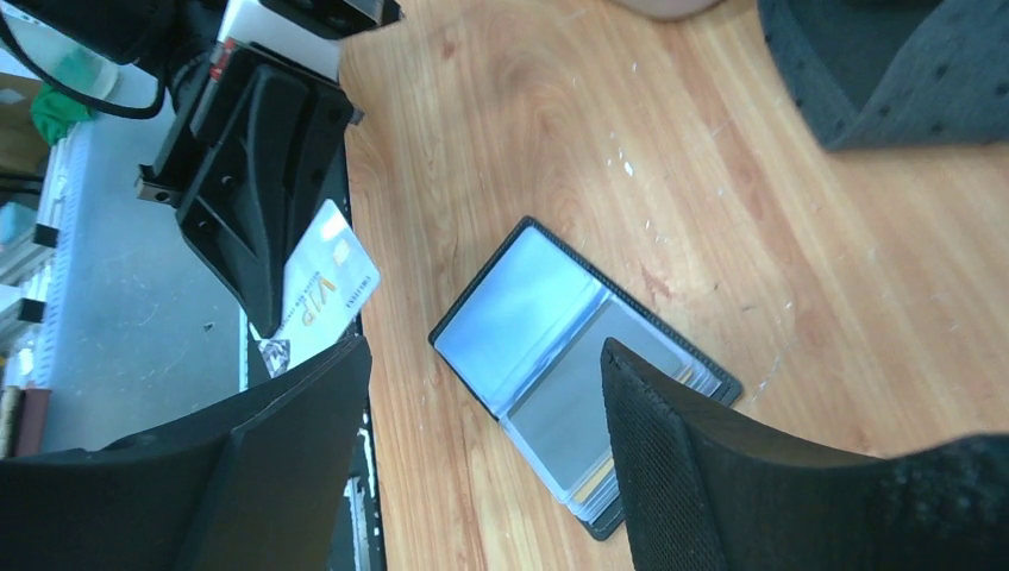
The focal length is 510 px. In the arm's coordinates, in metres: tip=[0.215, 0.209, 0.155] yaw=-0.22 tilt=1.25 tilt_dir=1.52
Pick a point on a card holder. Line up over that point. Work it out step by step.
Card holder: at (527, 326)
Where the gripper would land: (609, 402)
Gap right in the picture ≈ -0.042 m
Gap up in the picture ≈ 0.044 m
Picture right, in the arm's axes = (cos(yaw), sin(yaw)) = (cos(-0.22), sin(-0.22)) = (0.976, -0.218)
Picture up, in the arm's axes = (-sin(yaw), cos(yaw)) = (0.218, 0.976)
Move = gap right × picture right + gap up × picture up = -0.042 × (0.976, -0.218) + 0.044 × (0.218, 0.976) = (-0.031, 0.052) m
Goal = tip + move = (0.215, 0.209) + (-0.031, 0.052) = (0.184, 0.261) m
Distance to move = √((-0.031)² + 0.052²) = 0.061 m
Lined up before moving (within 0.02 m)? 0.061 ≥ 0.02, so no
